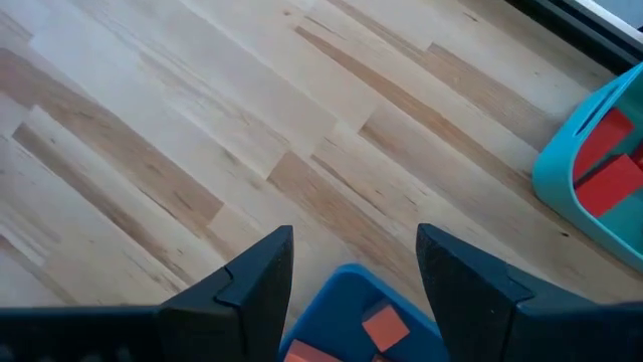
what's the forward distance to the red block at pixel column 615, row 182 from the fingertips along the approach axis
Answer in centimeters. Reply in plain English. The axial distance from the jaws to the red block at pixel column 615, row 182 is 16.9 centimeters.
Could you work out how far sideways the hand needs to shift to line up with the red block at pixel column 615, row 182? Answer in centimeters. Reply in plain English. Lining my fingers up with the red block at pixel column 615, row 182 takes a sideways move of 23.9 centimeters to the right.
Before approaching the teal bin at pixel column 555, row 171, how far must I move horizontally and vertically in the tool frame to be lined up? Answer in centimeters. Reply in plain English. The in-plane displacement from the gripper axis to the teal bin at pixel column 555, row 171 amounts to 16.0 centimeters to the right and 2.3 centimeters down.
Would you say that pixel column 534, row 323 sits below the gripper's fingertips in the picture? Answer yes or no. Yes.
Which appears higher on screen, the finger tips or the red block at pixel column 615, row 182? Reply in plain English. The red block at pixel column 615, row 182 is higher in the 2D image.
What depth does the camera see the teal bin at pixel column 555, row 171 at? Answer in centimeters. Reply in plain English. The estimated depth of the teal bin from the camera is 24.5 centimeters.
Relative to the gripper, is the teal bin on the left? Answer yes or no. no
